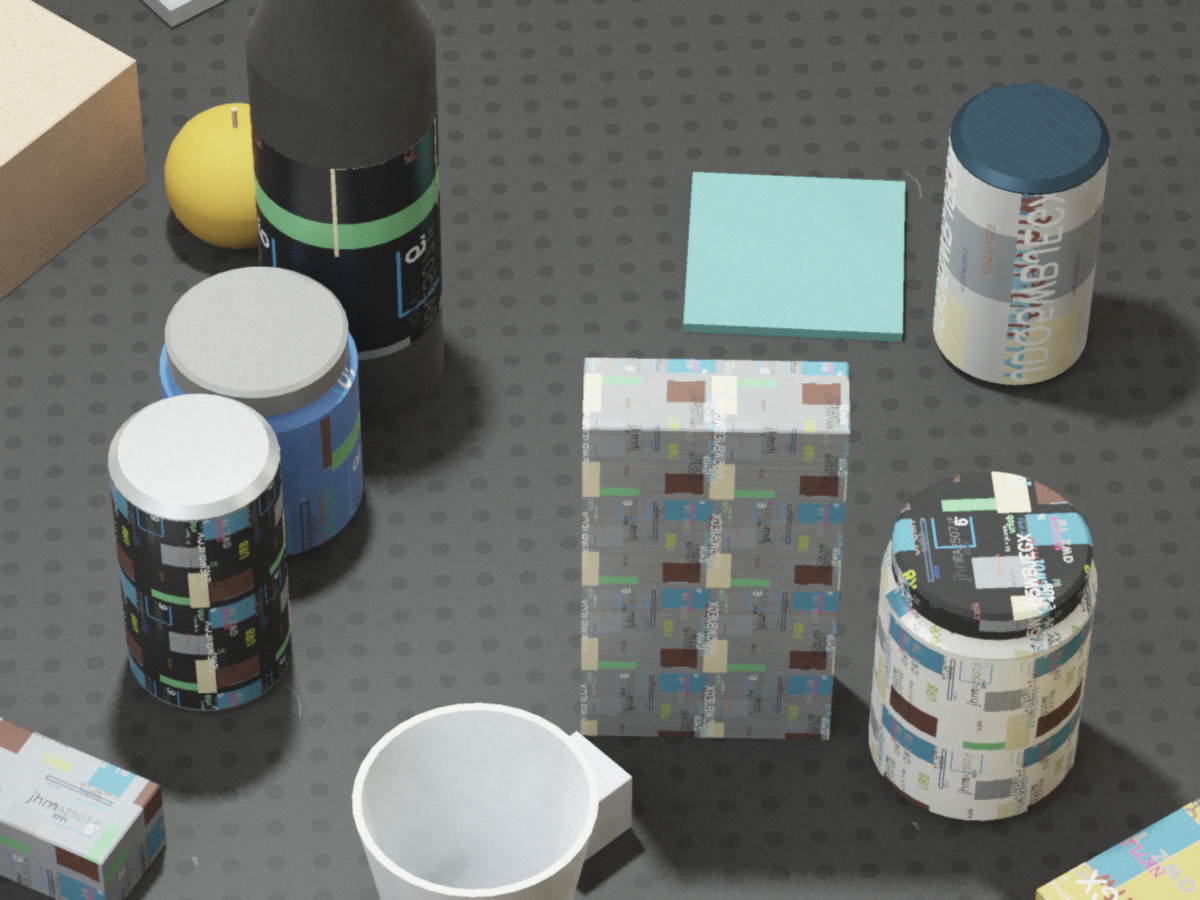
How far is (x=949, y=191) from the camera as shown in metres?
1.91

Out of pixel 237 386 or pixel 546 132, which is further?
pixel 546 132

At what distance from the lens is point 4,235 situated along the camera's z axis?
197.5 centimetres

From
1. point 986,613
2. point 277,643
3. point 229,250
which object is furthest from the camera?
point 229,250

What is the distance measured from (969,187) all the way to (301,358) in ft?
0.94

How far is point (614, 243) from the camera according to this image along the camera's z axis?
2023mm

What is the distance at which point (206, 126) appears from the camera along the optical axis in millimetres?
1988

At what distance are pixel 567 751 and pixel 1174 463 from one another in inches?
13.67

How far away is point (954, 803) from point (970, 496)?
0.12 metres

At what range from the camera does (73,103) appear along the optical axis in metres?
1.97

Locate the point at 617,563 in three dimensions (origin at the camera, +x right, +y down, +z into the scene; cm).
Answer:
(0.7, 4.3, 175.7)

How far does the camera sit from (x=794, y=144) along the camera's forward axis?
6.782ft

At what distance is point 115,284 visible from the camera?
200.4cm

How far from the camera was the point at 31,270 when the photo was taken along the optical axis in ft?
6.58

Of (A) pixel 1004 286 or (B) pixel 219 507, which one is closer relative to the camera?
(B) pixel 219 507

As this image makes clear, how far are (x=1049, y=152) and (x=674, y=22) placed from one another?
288 millimetres

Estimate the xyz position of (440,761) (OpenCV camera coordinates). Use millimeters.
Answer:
(-61, 118, 1747)
